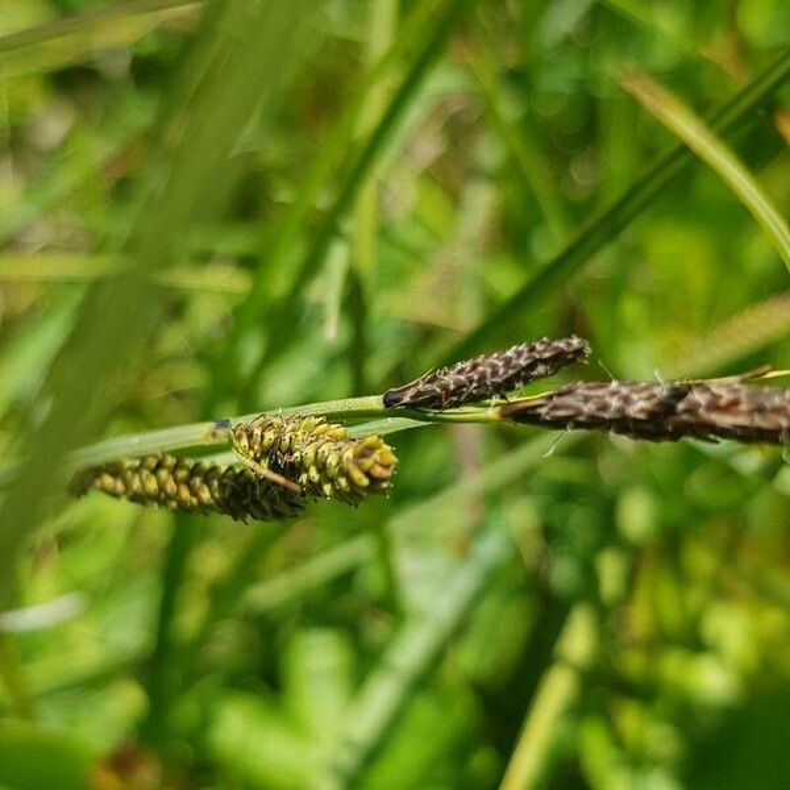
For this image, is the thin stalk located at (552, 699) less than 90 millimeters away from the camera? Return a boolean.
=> False
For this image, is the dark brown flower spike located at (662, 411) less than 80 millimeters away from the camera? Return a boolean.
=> False
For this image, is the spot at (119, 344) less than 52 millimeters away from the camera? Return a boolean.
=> False
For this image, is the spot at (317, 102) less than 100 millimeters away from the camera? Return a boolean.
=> False
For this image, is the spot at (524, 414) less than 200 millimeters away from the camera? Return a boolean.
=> True
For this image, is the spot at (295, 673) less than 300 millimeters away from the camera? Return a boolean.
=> True
